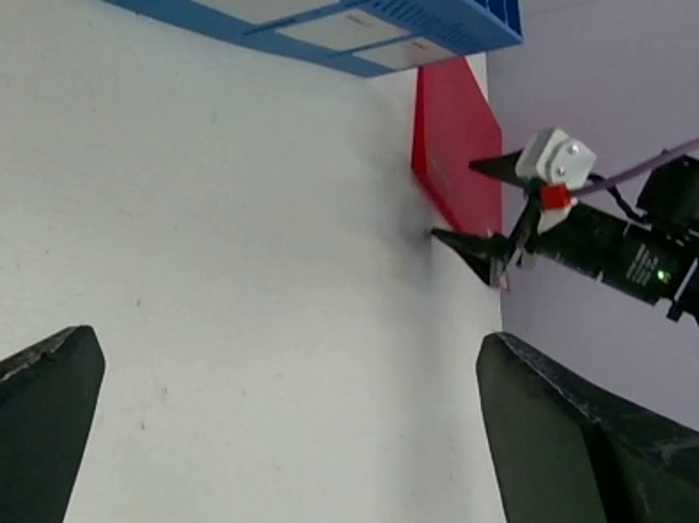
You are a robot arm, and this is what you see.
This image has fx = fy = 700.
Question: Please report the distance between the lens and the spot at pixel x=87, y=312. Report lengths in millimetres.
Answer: ~285 millimeters

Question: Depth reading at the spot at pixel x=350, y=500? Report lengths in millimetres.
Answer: ~485 millimeters

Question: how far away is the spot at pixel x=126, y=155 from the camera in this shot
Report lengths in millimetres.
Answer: ~315 millimeters

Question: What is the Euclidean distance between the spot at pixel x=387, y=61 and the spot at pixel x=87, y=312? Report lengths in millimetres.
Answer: ~317 millimeters

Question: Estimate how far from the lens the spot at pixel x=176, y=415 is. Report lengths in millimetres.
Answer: ~329 millimeters

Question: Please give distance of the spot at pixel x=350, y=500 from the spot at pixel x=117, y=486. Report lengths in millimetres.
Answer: ~228 millimeters

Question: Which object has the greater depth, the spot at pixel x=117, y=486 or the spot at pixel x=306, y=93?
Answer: the spot at pixel x=306, y=93

